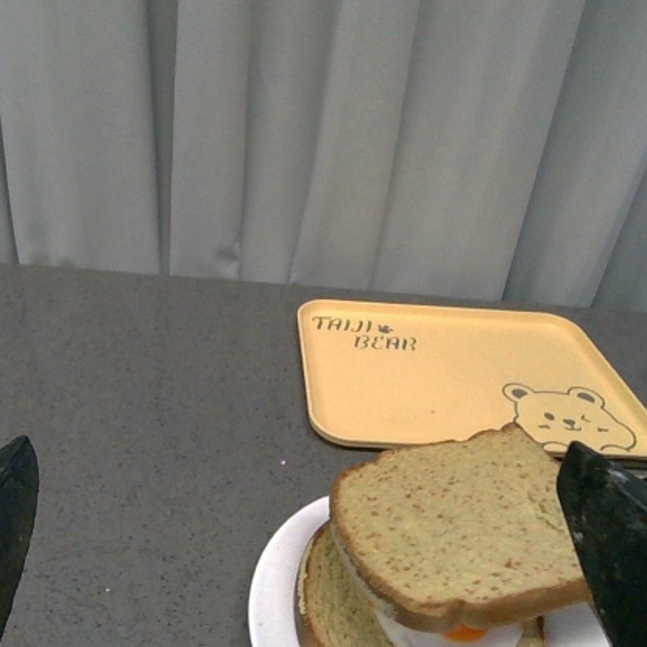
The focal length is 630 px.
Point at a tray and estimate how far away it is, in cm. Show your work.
Pixel: (398, 374)
Endpoints: (305, 371), (627, 385)
Size in the image = √((627 − 305)² + (385 − 371)²) = 322 px
Actual size ≈ 31.2 cm
Distance = focal length × actual size / size in the image = 630 × 31.2 / 322 = 61.0 cm
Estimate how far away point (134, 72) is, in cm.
61.7
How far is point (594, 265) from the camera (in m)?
0.717
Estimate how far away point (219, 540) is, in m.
0.427
